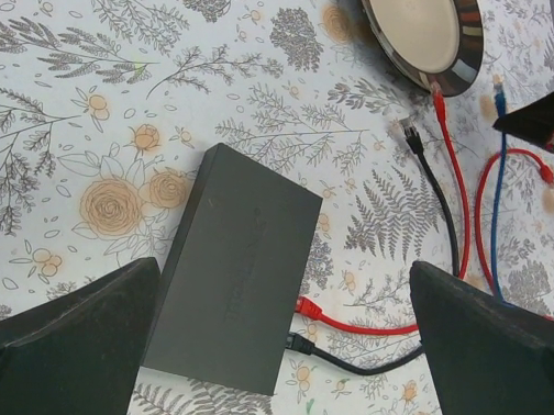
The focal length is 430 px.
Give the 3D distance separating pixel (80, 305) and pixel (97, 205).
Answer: Around 7.8 inches.
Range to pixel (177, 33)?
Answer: Roughly 13.2 inches.
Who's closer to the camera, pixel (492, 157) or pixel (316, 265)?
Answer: Pixel (316, 265) is closer to the camera.
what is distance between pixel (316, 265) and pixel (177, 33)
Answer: Just about 8.6 inches.
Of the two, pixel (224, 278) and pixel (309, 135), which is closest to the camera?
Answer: It looks like pixel (224, 278) is nearer.
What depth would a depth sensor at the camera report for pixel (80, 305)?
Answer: Its depth is about 4.0 inches.
